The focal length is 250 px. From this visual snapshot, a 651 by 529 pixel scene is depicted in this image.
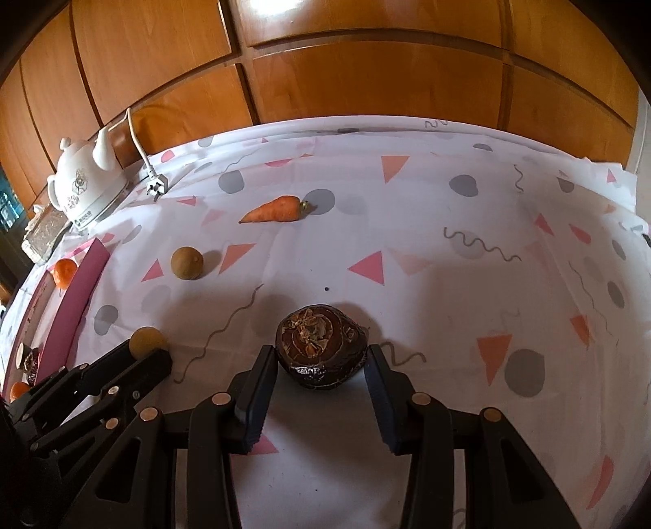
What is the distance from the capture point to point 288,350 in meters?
0.11

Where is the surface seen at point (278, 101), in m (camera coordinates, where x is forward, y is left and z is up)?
(0.297, 0.060, 0.271)

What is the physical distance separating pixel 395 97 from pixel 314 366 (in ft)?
1.16

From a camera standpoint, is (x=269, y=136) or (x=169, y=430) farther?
(x=269, y=136)

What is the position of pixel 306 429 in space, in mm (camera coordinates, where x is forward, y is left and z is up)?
(104, 6, -69)

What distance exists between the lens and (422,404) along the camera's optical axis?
0.07 meters

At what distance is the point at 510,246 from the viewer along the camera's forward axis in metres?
0.15

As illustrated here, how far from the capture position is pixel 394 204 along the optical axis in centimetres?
19.5

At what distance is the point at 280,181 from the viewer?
0.23m

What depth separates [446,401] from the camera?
3.99 inches

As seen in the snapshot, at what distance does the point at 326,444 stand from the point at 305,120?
1.190ft

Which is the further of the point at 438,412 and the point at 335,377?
the point at 335,377

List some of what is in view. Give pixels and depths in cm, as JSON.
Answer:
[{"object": "dark brown fruit", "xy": [320, 347], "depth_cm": 10.7}]

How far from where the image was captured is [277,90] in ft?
0.92

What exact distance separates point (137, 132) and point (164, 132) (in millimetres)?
76

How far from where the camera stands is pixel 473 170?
0.612 feet

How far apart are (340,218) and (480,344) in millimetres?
138

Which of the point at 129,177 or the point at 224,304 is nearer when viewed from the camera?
the point at 224,304
